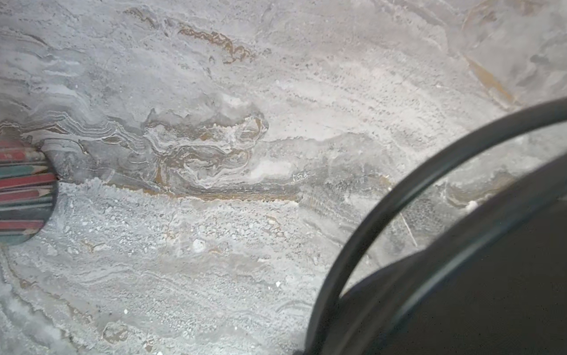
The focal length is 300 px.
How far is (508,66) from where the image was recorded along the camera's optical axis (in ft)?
0.739

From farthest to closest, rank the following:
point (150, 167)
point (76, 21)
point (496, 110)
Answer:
point (76, 21) → point (150, 167) → point (496, 110)

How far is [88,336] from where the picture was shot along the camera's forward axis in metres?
0.253

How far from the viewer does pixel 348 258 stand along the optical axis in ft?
0.262

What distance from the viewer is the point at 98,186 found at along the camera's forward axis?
0.269m

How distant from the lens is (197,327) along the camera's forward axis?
0.239m

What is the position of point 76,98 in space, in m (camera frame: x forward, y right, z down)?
(0.284, -0.176, -0.062)

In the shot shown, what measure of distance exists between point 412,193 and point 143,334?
0.824 feet

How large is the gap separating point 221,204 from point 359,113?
131 mm

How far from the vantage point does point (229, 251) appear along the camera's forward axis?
243 millimetres

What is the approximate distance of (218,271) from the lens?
0.242 metres

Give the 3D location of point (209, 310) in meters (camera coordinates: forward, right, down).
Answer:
(0.239, -0.057, 0.099)

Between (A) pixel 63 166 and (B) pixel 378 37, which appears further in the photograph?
(A) pixel 63 166

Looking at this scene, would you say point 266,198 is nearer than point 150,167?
Yes

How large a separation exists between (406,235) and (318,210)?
70 millimetres

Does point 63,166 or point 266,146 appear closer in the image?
point 266,146

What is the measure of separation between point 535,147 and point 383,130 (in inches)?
4.59

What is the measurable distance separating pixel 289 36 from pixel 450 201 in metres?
0.181

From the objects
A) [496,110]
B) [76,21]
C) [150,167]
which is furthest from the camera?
[76,21]

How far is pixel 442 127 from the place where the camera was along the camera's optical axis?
0.746ft

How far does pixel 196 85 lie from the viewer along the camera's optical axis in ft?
0.875

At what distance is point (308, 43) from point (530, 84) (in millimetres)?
180

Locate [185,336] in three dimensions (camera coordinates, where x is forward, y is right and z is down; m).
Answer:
(0.240, -0.076, 0.118)
